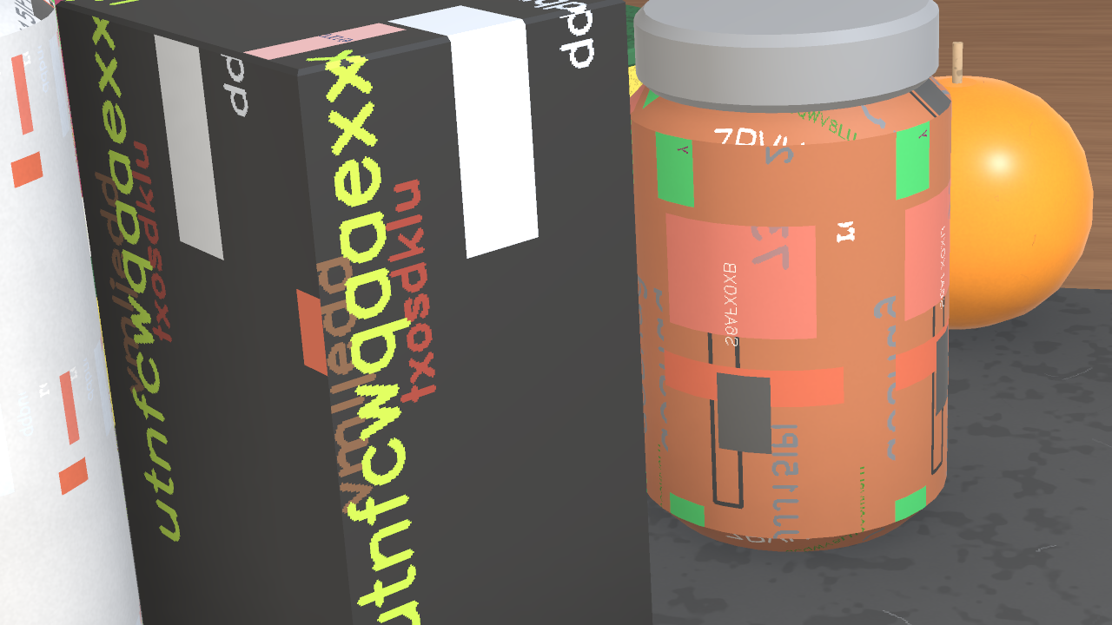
<question>Depth ordering question: the point at (208, 108) in front of the jar at pixel (792, 266) relative to the camera?</question>
<answer>Yes</answer>
<question>Which has more distance from the camera: the point at (1031, 122) or the point at (547, 20)?</question>
<answer>The point at (1031, 122)</answer>
<question>How far away from the viewer does the point at (43, 522) sit? Round it.</question>
<answer>35 centimeters</answer>
<question>Estimate how far from the lens the point at (602, 458) is. Round it.</question>
<answer>35 centimeters</answer>
<question>From this vantage point, how far off is the point at (678, 213)? Round it.</question>
<answer>40 centimeters</answer>
<question>Looking at this photo, what's the depth of the point at (503, 46)? Round it.</question>
<answer>32 centimeters</answer>
<question>Length of the straight line joining the jar at pixel (792, 266) and the point at (43, 522)? Round it.</question>
<answer>15 centimeters</answer>
<question>How far does the point at (602, 458) sit from the point at (503, 46)? Round it.</question>
<answer>8 centimeters</answer>
